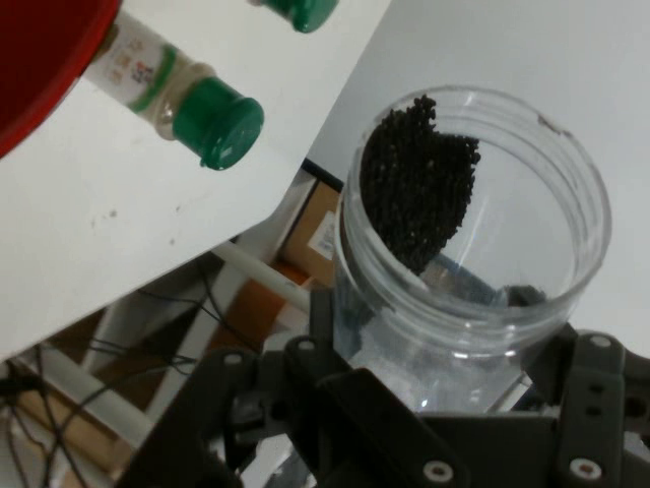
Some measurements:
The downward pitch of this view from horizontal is 8°.
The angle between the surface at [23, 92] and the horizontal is 68°.
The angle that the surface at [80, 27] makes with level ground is 65°.
